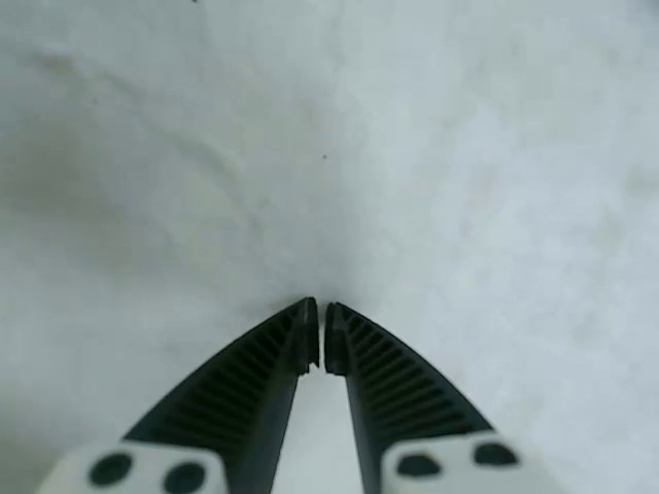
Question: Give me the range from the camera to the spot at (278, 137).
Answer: 0.118 meters

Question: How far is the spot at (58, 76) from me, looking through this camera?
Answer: 0.107 meters

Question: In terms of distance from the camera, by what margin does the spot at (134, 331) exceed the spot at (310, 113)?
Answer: 0.023 meters

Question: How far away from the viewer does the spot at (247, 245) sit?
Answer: 0.131 meters

